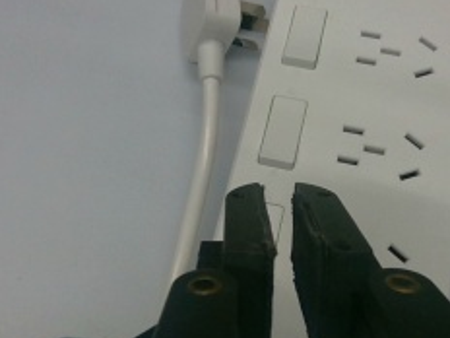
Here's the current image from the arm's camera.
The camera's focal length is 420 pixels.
camera to the switch @ (288, 111) distance pls
Give it in centimeters. Leave out the unit. 16.5
What does the switch @ (288, 111) measure across? Give it in centimeters. Leave out the unit. 1.3
Find the distance between the white plastic power strip @ (355, 129) and the switch @ (288, 111). Give it in centimeters. Leave out the unit. 2.7
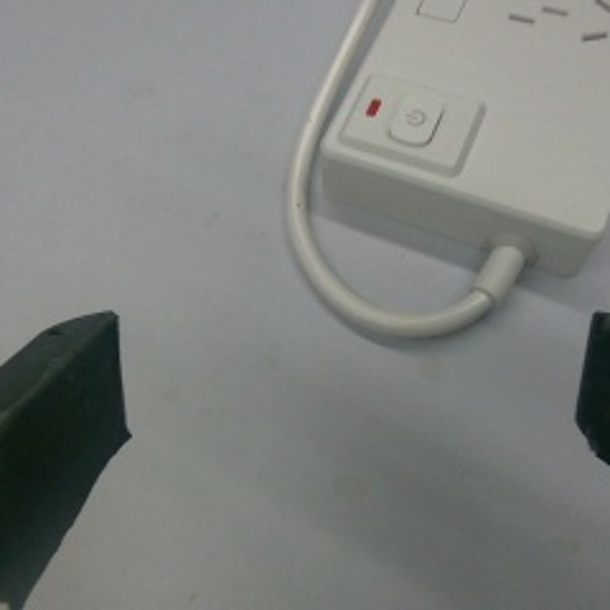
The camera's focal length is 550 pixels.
camera to the switch @ (418, 118) distance pls
Give it in centimeters. Leave out the unit. 16.6
Find the distance between the switch @ (418, 118) and the white plastic power strip @ (476, 141). Give it in centimeters. Leave out the unit. 1.9
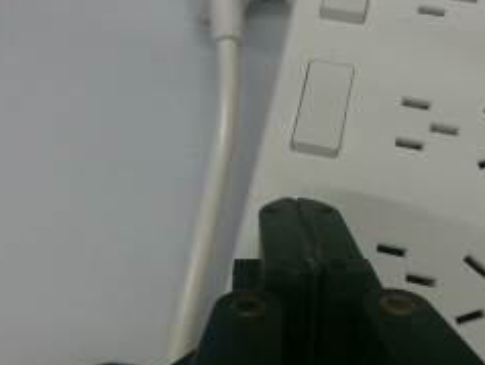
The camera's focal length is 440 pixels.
camera to the white plastic power strip @ (414, 135) distance pls
Give it in centimeters. Leave out the unit. 12.7
Find the distance between the switch @ (318, 133) and the white plastic power strip @ (414, 135). Give it in centimeters. Leave out the unit. 2.7
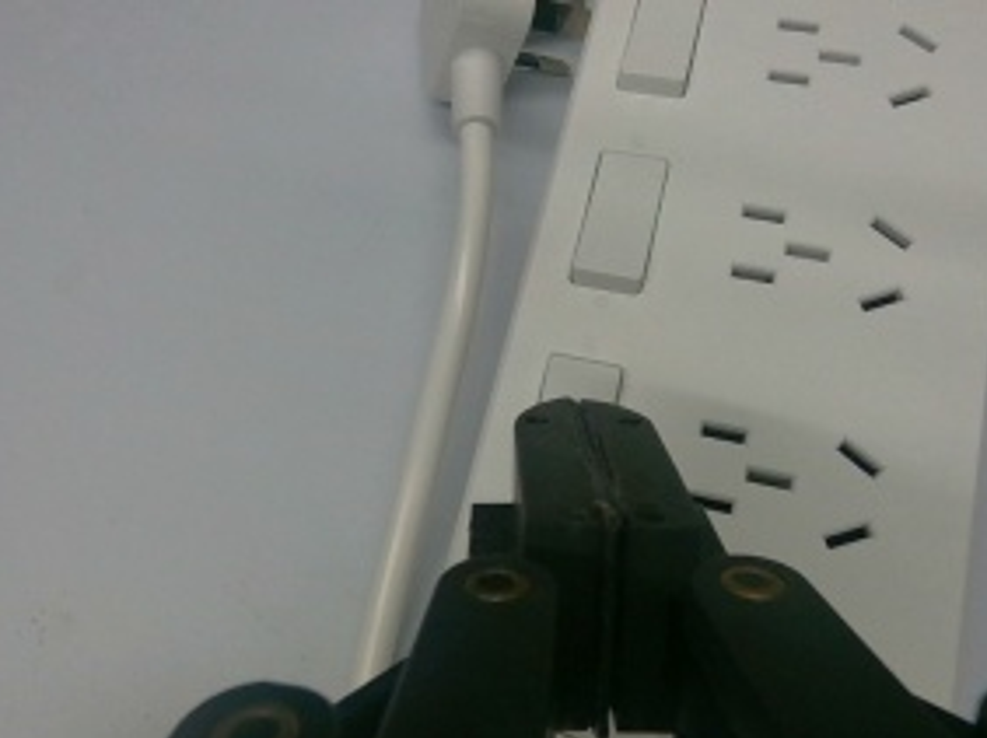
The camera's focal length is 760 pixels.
camera to the switch @ (610, 257) distance pls
Give it in centimeters. Leave out the unit. 14.3
Find the distance between the switch @ (610, 257) and the white plastic power strip @ (761, 281). Give it in centimeters. Leave out the unit. 2.8
